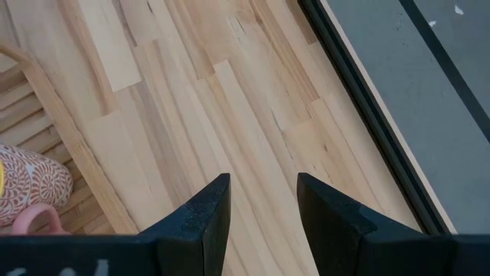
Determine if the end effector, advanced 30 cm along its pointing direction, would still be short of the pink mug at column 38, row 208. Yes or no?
No.

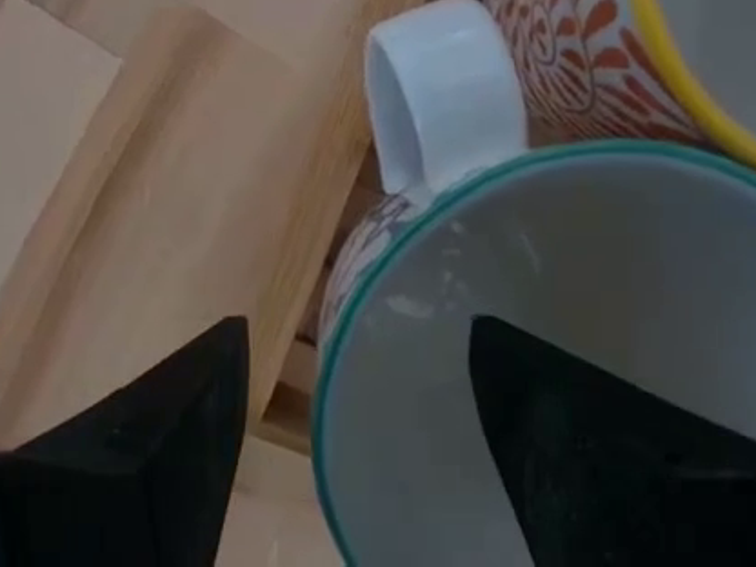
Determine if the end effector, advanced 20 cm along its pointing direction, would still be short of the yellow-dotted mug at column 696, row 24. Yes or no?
No.

